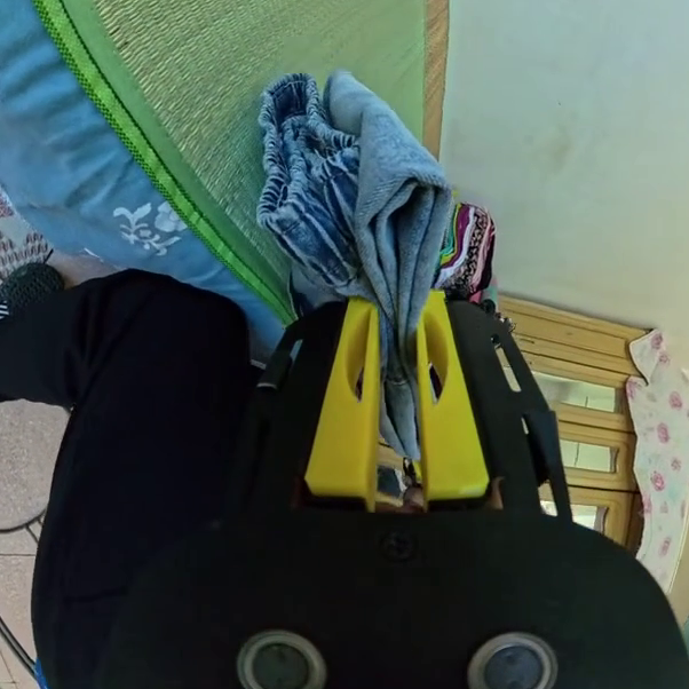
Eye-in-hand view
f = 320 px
Estimate, in the real 3D scene, the distance from the surface at x=520, y=174 to the surface at x=480, y=182. (Unit: metres)
=> 0.22
camera to the surface at x=573, y=403 distance pls
(Unit: metres)
=> 1.86
Along the viewing direction, how far away is the surface at x=625, y=364? (Unit: metres)
=> 1.77
Depth of the surface at x=480, y=182 from the viewer? (Unit: metres)
=> 1.39
which one is more distant the surface at x=657, y=107 or the surface at x=619, y=387
=> surface at x=619, y=387
